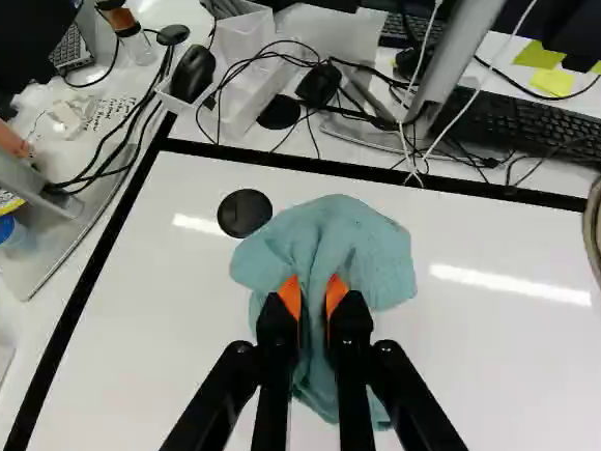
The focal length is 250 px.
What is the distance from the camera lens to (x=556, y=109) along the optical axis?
1.455 ft

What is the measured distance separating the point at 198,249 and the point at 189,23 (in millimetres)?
599

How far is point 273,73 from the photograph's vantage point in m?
0.458

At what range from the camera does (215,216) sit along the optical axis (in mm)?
401

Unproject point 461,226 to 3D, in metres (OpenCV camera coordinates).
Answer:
(0.256, 0.002, 0.382)

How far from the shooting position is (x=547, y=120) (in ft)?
1.389

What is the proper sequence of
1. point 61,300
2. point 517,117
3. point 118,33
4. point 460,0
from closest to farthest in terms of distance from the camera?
point 460,0 → point 61,300 → point 517,117 → point 118,33

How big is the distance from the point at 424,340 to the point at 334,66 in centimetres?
49.3

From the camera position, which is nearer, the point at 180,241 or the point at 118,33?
the point at 180,241

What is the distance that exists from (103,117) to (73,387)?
0.515m

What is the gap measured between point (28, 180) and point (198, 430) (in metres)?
0.475

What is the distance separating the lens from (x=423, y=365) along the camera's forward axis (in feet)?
0.994

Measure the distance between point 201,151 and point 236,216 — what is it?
0.150 meters

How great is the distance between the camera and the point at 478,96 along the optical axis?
0.452 m

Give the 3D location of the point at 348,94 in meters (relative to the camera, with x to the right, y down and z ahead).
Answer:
(0.090, -0.242, 0.472)

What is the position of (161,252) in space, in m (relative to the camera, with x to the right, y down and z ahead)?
(-0.209, 0.041, 0.378)

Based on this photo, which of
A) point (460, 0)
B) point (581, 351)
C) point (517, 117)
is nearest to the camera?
point (460, 0)

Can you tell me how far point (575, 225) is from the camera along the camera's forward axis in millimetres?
376

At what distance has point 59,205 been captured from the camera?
1.379 ft

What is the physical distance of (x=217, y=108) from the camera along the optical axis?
1.401 feet

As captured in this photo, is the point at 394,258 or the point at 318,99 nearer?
the point at 394,258

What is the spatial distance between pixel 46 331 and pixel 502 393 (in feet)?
2.153

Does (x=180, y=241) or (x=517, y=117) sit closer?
(x=180, y=241)
